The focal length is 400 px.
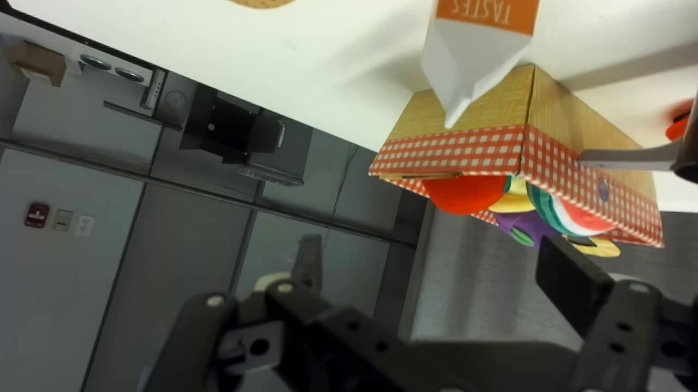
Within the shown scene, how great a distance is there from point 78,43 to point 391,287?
244.2 cm

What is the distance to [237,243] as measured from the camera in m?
2.511

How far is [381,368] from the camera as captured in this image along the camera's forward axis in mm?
79

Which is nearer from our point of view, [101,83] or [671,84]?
[671,84]

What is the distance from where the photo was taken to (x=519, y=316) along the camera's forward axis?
1.346 meters

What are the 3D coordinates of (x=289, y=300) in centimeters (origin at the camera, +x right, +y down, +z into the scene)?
(-1.7, 2.8, 10.9)

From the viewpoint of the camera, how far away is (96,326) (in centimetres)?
218.1

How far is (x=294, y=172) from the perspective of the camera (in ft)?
7.359

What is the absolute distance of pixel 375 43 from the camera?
1.135 ft

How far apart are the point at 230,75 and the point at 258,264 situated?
2.208 m

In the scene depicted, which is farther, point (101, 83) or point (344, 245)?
point (344, 245)

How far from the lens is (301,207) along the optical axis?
276.4 cm

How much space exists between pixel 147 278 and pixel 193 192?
55.1 centimetres

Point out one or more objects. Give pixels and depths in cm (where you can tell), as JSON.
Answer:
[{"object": "grey handle", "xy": [627, 157], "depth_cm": 26.2}, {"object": "orange carton", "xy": [485, 13]}]

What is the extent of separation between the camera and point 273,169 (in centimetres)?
218.5

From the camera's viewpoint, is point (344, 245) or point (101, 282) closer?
point (101, 282)

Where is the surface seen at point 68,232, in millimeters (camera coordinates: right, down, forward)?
(-1498, 184, 2124)

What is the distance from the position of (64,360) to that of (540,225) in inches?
100.51
